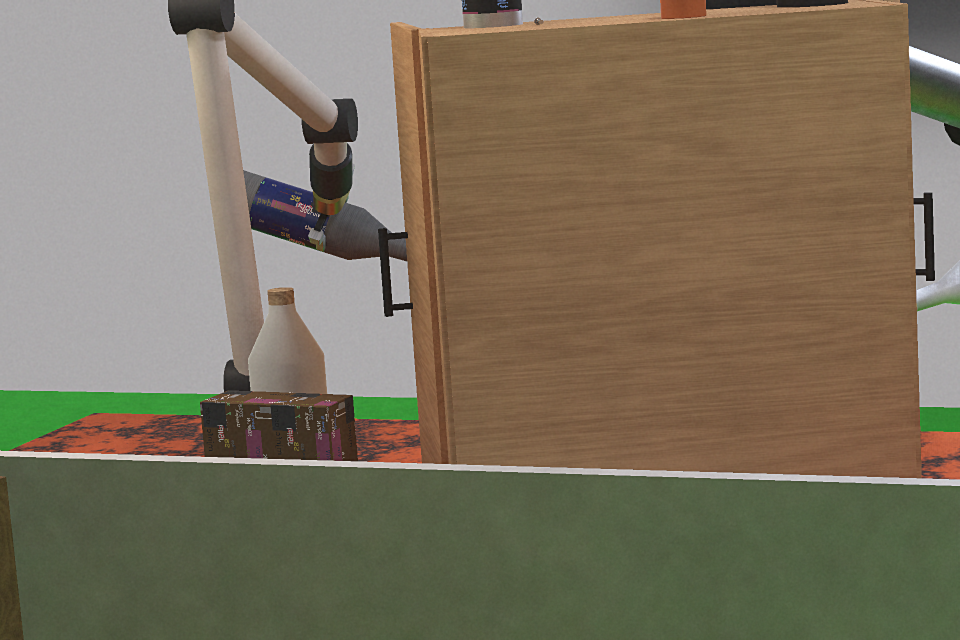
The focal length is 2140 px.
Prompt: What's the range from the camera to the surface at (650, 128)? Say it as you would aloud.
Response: two hundred eighteen centimetres

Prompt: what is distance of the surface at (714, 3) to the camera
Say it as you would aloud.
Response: two hundred sixty-five centimetres

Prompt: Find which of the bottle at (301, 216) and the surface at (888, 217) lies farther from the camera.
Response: the bottle at (301, 216)

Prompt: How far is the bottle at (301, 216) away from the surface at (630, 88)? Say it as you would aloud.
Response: ninety centimetres

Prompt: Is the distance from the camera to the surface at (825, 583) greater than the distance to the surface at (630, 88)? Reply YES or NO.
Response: NO

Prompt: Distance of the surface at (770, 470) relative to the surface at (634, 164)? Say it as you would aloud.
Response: thirty-six centimetres

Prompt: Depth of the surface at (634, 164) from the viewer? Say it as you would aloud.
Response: two hundred nineteen centimetres

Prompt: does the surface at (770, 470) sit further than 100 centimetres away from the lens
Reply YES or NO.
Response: YES

